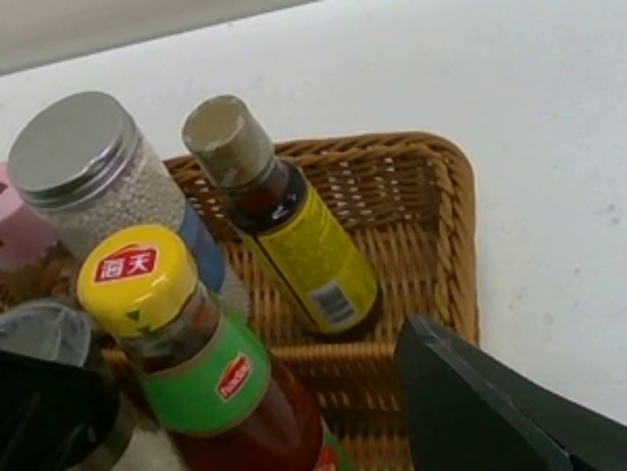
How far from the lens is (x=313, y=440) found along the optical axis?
28.5cm

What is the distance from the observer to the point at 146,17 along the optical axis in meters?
0.707

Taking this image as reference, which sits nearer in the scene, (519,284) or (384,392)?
(384,392)

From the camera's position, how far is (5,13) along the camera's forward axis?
2.350ft

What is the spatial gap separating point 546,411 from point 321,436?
200 mm

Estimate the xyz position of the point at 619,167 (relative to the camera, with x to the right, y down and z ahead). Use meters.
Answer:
(0.158, -0.035, 0.448)

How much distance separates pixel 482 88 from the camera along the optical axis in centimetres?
51.7

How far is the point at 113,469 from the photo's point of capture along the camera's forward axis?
302mm

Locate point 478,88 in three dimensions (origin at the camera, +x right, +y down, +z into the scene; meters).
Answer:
(0.100, -0.090, 0.518)

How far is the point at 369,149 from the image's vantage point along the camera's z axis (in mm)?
423

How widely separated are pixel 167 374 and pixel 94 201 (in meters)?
0.121

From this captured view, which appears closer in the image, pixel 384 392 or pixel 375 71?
pixel 384 392

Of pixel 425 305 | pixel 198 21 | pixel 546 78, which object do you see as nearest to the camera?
pixel 425 305

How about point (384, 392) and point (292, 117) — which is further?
point (292, 117)

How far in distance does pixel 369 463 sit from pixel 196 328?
0.561ft

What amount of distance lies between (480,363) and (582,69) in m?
0.422

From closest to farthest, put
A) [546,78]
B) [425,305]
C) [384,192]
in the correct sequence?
[425,305]
[384,192]
[546,78]

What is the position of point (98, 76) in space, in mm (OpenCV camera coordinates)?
(-178, -132, 664)

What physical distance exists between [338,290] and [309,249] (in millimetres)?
34

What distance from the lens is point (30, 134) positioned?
35.1 cm

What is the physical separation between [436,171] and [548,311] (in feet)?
0.280

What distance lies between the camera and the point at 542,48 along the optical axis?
0.523m

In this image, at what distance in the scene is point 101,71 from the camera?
2.181 ft
